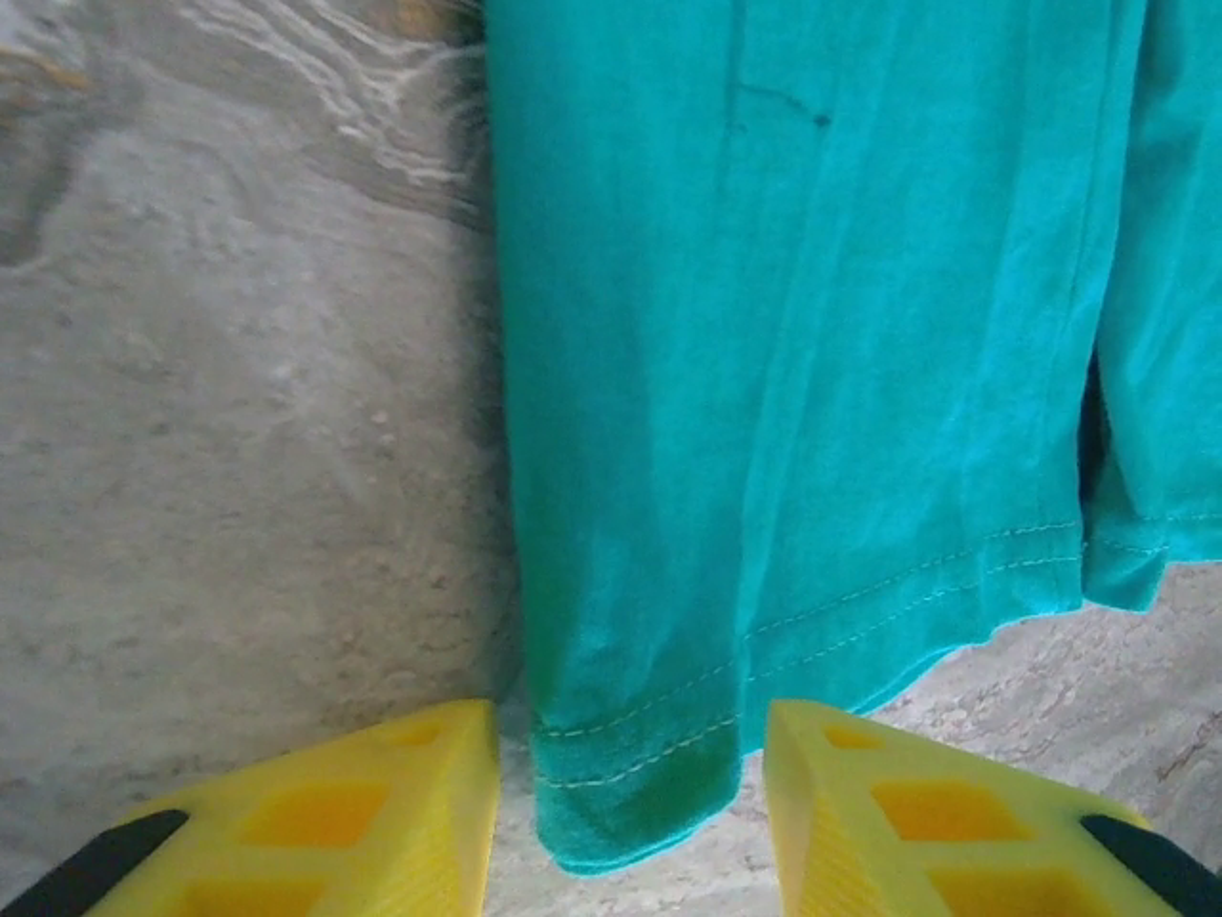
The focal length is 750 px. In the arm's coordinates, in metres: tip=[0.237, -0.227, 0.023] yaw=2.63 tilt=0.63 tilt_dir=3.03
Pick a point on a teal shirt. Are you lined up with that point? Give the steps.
Teal shirt: pixel (802, 344)
Spot straight below the gripper: (630, 741)
Offset right in the picture ≈ 0.031 m
Offset up in the picture ≈ 0.047 m
Picture right, in the arm's axes = (cos(yaw), sin(yaw)) = (cos(2.63), sin(2.63)) = (-0.872, 0.490)
Picture up, in the arm's axes = (-sin(yaw), cos(yaw)) = (-0.490, -0.872)
Move = offset right * picture right + offset up * picture up = 0.031 * (-0.872, 0.490) + 0.047 * (-0.490, -0.872) = (-0.050, -0.026) m
New position = tip + move = (0.237, -0.227) + (-0.050, -0.026) = (0.187, -0.253) m
Distance to move = sqrt((-0.050)^2 + (-0.026)^2) = 0.056 m
Lined up (within 0.02 m)? 0.056 >= 0.02, so no
